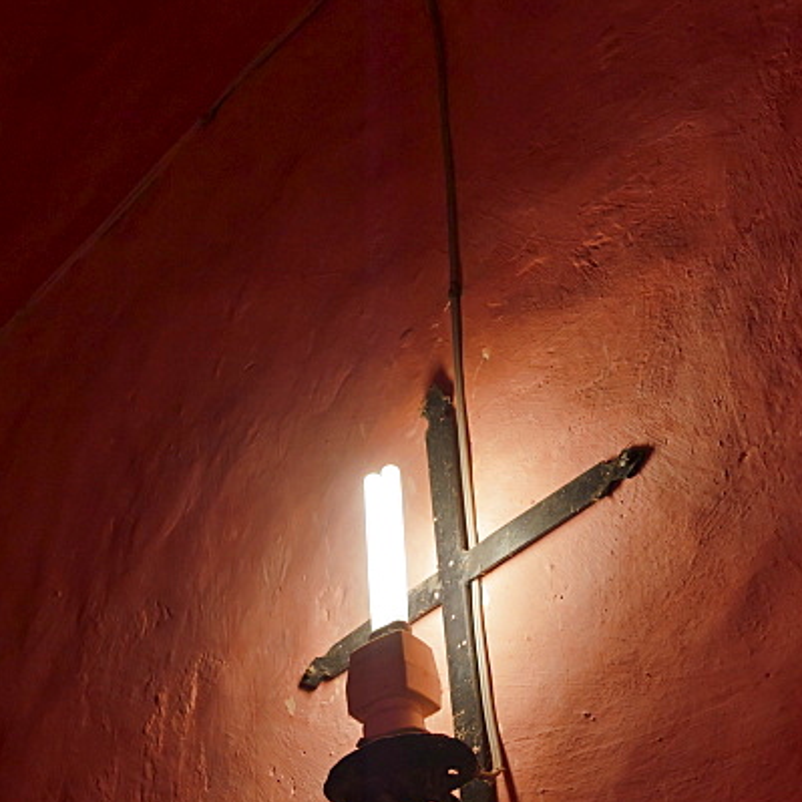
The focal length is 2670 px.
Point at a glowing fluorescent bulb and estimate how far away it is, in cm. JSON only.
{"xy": [384, 549], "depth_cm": 181.2}
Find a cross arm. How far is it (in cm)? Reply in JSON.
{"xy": [491, 551], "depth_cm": 184.9}
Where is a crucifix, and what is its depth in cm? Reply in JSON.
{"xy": [449, 764], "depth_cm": 167.5}
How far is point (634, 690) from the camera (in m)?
1.71
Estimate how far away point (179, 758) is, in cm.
208.4
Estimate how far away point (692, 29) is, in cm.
194.6
